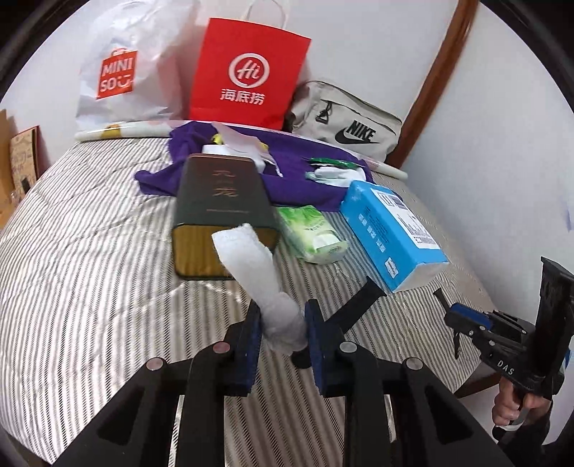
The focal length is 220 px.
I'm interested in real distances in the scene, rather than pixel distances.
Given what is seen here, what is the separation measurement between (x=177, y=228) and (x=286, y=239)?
0.135 meters

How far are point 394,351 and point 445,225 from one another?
611 mm

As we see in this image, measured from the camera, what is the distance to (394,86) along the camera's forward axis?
20.54 inches

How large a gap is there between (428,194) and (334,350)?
2.574ft

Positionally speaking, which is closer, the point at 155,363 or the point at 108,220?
the point at 155,363

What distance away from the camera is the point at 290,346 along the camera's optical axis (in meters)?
0.118

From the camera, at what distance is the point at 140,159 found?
286 millimetres

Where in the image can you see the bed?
[89, 280]

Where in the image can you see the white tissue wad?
[261,280]

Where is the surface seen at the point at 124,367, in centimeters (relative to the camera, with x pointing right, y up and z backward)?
(-11.3, -8.3, -11.0)

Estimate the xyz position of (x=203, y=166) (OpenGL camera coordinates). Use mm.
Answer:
(-77, 81, -192)

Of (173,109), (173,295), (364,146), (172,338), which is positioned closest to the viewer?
(172,338)

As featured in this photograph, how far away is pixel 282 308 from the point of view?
0.371ft

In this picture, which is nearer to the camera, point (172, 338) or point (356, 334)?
point (172, 338)

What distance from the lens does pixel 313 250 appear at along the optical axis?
21.2cm

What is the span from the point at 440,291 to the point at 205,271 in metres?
0.251

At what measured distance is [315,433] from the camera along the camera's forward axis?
0.120 m

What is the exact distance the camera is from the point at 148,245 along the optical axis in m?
0.188

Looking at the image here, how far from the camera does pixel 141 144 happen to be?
1.056ft
